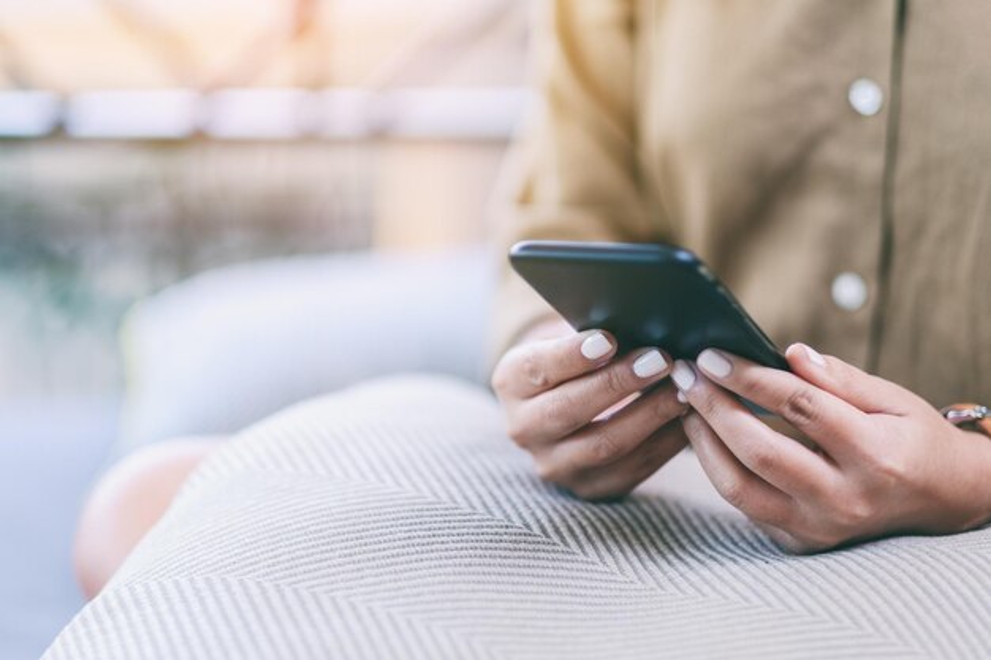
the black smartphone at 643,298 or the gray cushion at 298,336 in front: The black smartphone.
